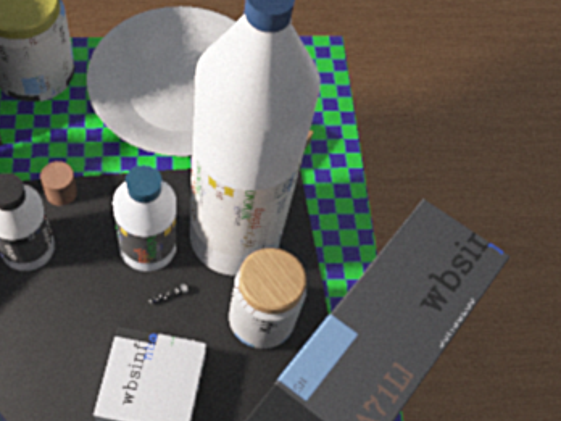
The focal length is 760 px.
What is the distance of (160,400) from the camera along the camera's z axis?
0.628 meters

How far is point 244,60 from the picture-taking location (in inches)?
19.75

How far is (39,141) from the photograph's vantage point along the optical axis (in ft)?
2.545

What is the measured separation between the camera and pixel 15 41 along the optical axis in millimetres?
719

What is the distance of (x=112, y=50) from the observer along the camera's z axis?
823 millimetres

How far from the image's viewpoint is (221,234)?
661 millimetres

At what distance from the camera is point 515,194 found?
65.76 inches

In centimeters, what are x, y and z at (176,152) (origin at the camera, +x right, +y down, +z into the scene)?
(-10.5, -5.8, 76.2)

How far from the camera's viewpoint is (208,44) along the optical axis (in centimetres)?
85.5

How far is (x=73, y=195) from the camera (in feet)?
2.419
